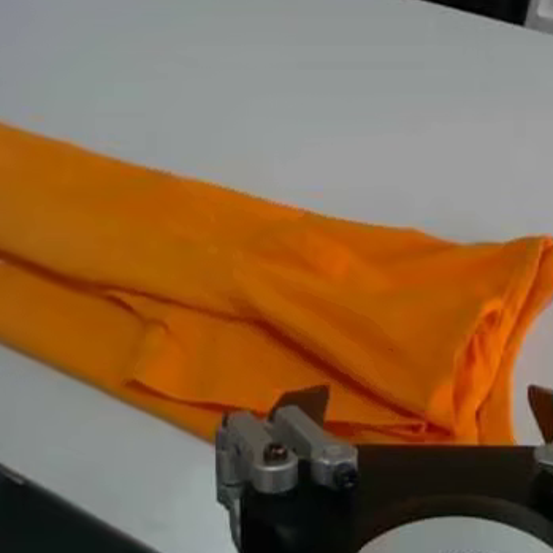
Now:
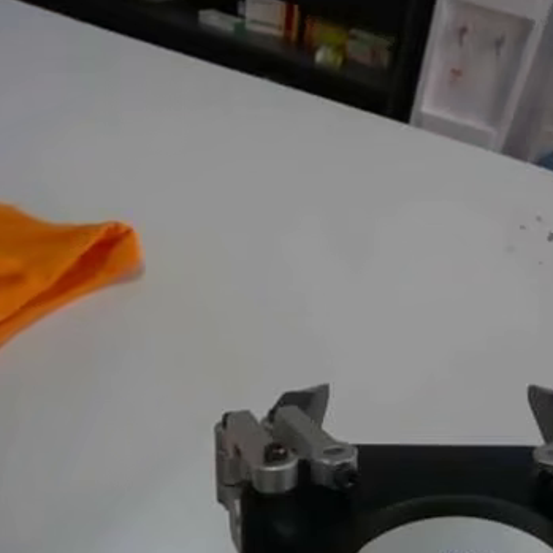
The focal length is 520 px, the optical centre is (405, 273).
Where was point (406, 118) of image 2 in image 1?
[520, 20]
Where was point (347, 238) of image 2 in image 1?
[473, 155]
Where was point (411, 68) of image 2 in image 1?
out of view
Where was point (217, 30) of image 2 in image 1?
out of view
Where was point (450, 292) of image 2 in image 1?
out of view
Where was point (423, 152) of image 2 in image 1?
[551, 60]
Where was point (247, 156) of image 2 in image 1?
[368, 71]
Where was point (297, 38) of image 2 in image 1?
out of view
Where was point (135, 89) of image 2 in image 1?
[256, 7]
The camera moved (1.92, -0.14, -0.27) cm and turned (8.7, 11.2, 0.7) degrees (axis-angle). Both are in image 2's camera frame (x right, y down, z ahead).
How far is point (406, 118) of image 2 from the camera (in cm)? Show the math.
Match in image 1: (520, 20)
Lens distortion: small
With the camera's turn undone = (520, 20) rotated by (-8.7, -11.2, -0.7) degrees = (410, 115)
Shift in x = 410 - 406 = 4 px, too small to triangulate
Depth by eye ≈ 170.1 cm
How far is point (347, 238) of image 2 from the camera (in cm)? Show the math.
Match in image 1: (473, 155)
Lens distortion: small
With the camera's turn undone = (473, 155) rotated by (-8.7, -11.2, -0.7) degrees = (369, 236)
Shift in x = 369 - 347 = 22 px
Pixels from centre = 369 - 405 = -36 px
Depth = (focal length * move right - pixels from centre * move ahead) / shift = (520 * 1.92 - (-36) * (-0.27)) / 22 = (998.4 - 9.72) / 22 = 988.68 / 22 = 44.9 cm
